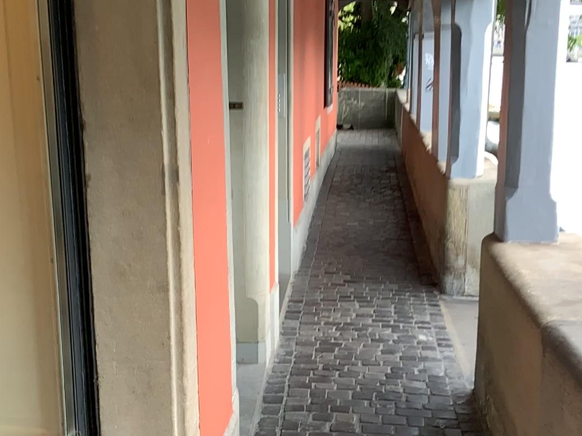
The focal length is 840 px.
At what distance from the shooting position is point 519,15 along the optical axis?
3.30 m

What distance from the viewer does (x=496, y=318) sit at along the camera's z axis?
320 centimetres

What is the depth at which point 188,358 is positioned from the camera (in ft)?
6.62

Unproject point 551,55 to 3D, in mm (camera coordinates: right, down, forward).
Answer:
(1017, -636, 3304)

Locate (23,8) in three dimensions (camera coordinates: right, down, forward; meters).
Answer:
(-0.60, -0.47, 1.89)

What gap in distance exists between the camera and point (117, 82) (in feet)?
6.10

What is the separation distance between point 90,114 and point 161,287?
16.7 inches

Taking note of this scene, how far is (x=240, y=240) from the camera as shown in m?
3.54

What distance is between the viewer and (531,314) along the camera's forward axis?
8.42 feet

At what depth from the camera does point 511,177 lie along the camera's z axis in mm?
3429

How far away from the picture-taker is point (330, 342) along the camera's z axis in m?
4.53

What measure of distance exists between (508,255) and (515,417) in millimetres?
734

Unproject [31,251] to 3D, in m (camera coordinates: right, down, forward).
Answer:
(-0.63, 0.08, 2.02)

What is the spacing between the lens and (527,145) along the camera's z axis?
3380mm

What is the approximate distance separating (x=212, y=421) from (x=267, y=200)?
1939mm

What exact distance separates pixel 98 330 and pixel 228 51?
1.49 m
